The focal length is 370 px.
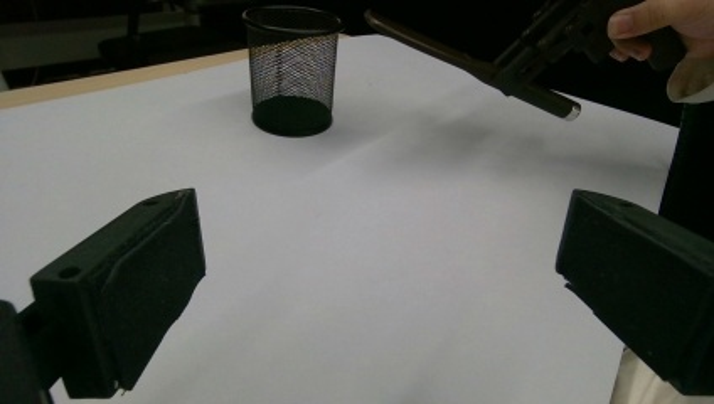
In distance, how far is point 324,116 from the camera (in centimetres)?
36.3

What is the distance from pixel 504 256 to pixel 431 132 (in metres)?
0.183

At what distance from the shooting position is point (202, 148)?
1.057ft

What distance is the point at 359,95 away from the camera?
1.499 ft

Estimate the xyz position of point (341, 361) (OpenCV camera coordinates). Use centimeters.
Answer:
(-0.7, 8.1, 18.5)

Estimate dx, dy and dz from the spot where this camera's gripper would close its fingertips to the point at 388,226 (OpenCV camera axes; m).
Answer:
(0.014, 0.012, 0.157)

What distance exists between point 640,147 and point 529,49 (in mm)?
241

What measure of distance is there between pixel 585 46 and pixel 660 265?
28.7 cm

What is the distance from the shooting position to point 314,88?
334 millimetres

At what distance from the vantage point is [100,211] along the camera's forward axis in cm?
24.8

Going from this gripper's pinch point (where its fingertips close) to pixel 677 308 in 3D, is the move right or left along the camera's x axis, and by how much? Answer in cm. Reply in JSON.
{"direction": "right", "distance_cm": 4.7}

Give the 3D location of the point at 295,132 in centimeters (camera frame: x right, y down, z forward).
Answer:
(-5.8, -6.7, 35.4)

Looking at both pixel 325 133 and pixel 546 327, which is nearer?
pixel 546 327

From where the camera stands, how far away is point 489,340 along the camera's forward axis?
204 mm

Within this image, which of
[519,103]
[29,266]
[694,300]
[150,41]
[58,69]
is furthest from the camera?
[58,69]

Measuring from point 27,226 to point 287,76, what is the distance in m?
0.214

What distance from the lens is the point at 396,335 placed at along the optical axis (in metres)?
0.200

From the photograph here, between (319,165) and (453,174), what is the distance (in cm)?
12.4

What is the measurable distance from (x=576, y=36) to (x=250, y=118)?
30.0cm

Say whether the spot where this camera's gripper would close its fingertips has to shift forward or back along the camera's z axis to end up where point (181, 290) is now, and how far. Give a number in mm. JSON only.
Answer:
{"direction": "back", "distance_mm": 33}

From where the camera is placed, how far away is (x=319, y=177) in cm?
30.9

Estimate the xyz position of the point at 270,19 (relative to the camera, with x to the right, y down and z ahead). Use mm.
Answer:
(-79, -171, 340)

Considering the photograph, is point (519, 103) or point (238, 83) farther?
point (519, 103)

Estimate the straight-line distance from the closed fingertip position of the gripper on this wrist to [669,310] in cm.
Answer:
6.7

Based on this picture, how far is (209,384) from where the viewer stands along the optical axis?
16.9cm

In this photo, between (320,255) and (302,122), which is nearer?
(320,255)

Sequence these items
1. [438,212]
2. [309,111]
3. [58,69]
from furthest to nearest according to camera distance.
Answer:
[58,69] → [309,111] → [438,212]
